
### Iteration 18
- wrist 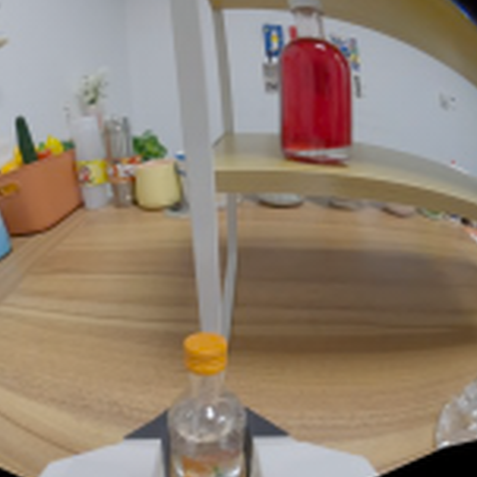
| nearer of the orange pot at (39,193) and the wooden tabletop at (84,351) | The wooden tabletop. |

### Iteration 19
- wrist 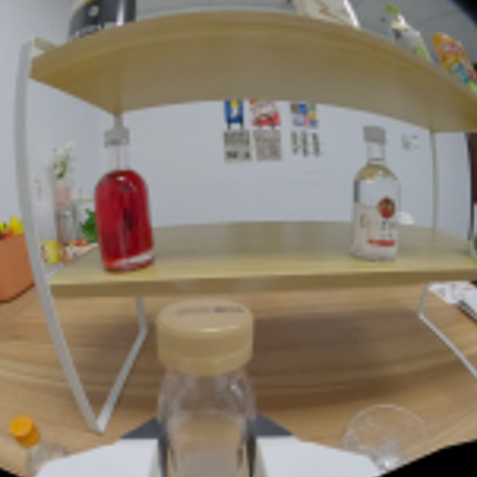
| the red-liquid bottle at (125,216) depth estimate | 16.7cm. |
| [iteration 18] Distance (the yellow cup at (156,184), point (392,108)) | 198.3cm. |
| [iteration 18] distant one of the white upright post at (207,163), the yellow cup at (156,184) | The yellow cup. |

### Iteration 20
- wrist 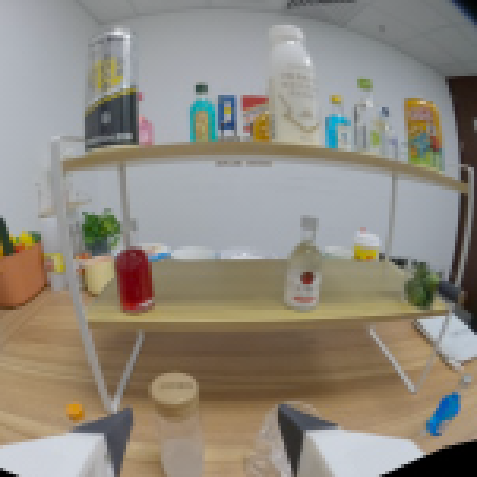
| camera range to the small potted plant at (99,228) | 134.8cm. |
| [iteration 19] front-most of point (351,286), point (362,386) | Point (351,286). |
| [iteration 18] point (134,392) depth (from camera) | 17.7cm. |
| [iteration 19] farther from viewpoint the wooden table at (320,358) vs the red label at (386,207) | The wooden table. |
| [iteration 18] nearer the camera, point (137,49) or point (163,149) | Point (163,149). |
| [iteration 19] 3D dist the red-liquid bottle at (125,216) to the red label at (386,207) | 17.6cm. |
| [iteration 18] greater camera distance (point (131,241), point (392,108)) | Point (392,108). |
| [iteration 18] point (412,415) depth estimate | 15.1cm. |
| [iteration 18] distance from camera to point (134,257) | 36.8cm. |
